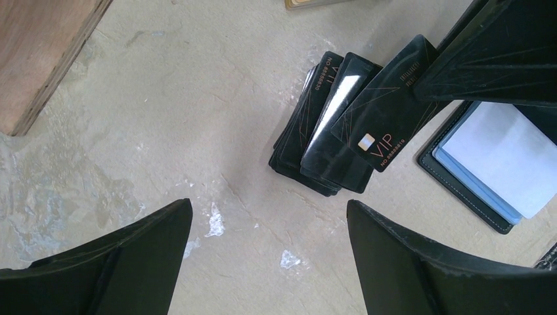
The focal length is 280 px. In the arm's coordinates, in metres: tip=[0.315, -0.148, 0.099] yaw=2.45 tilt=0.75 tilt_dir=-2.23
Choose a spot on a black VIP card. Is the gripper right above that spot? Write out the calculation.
Black VIP card: pixel (331, 162)
Where the gripper would land: (275, 179)
Error right in the picture: about 0.043 m
Error up in the picture: about 0.017 m
Picture right, in the arm's axes = (cos(yaw), sin(yaw)) = (cos(2.45), sin(2.45)) = (-0.770, 0.638)
Picture up, in the arm's axes = (-sin(yaw), cos(yaw)) = (-0.638, -0.770)
Move = error right * picture right + error up * picture up = 0.043 * (-0.770, 0.638) + 0.017 * (-0.638, -0.770) = (-0.044, 0.014) m
New position = tip + move = (0.315, -0.148) + (-0.044, 0.014) = (0.271, -0.134) m
Distance to move = sqrt((-0.044)^2 + 0.014^2) = 0.046 m
Lined up (within 0.02 m)? 0.046 >= 0.02, so no
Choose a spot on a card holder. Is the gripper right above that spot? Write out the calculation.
Card holder: pixel (428, 162)
Where the gripper would land: (275, 179)
Error right in the picture: about 0.126 m
Error up in the picture: about 0.016 m
Picture right, in the arm's axes = (cos(yaw), sin(yaw)) = (cos(2.45), sin(2.45)) = (-0.770, 0.638)
Picture up, in the arm's axes = (-sin(yaw), cos(yaw)) = (-0.638, -0.770)
Move = error right * picture right + error up * picture up = 0.126 * (-0.770, 0.638) + 0.016 * (-0.638, -0.770) = (-0.107, 0.068) m
New position = tip + move = (0.315, -0.148) + (-0.107, 0.068) = (0.208, -0.080) m
Distance to move = sqrt((-0.107)^2 + 0.068^2) = 0.127 m
Lined up (within 0.02 m)? 0.127 >= 0.02, so no
